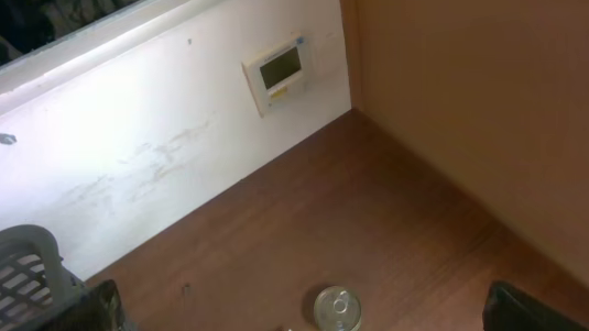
### Camera-to-spot at (373, 26) range?
63.3 cm

### Please tell me the depth of the can as seen from the camera.
55.9 cm

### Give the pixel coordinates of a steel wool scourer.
Not in this picture

### Looking at this photo, what's the depth of the spot at (10, 135)?
47.2 cm

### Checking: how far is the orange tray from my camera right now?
Not in view

